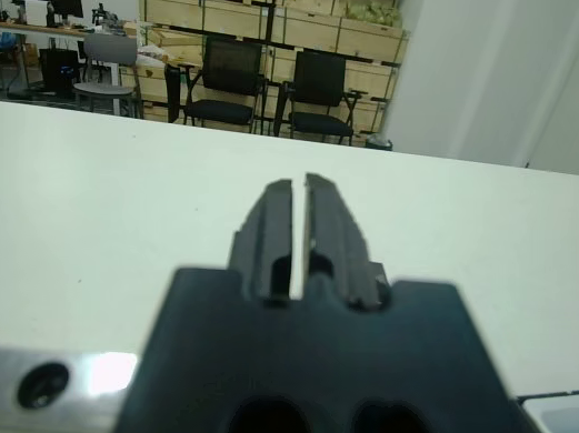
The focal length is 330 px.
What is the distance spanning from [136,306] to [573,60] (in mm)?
3441

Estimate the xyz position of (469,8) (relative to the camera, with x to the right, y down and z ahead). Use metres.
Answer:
(1.354, -1.569, 2.420)

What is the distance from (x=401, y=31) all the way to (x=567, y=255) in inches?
110.93

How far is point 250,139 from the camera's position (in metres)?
0.593

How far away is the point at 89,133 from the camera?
0.487 metres

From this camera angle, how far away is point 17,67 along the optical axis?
3570 millimetres

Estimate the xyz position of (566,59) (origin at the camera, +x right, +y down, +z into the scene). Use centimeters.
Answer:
(214.0, -121.7, 245.7)

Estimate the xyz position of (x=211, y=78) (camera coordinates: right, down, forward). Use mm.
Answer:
(-600, -1070, 2532)

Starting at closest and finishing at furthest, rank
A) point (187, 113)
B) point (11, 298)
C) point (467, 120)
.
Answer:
1. point (11, 298)
2. point (187, 113)
3. point (467, 120)

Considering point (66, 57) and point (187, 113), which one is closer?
point (187, 113)

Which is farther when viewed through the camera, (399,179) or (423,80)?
(423,80)

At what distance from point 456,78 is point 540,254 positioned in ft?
9.101

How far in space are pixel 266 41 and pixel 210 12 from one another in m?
0.485

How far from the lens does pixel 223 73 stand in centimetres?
253.0

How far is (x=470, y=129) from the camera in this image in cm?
278.4

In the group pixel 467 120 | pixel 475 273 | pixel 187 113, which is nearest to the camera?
pixel 475 273

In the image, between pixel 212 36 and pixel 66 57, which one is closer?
pixel 212 36

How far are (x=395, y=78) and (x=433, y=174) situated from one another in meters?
2.582

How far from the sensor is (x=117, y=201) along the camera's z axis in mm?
323

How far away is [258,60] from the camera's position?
2.523m

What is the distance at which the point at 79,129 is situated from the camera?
49.8cm

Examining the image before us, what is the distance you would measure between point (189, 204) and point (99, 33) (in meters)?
2.949

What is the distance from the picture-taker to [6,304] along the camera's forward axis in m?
0.196
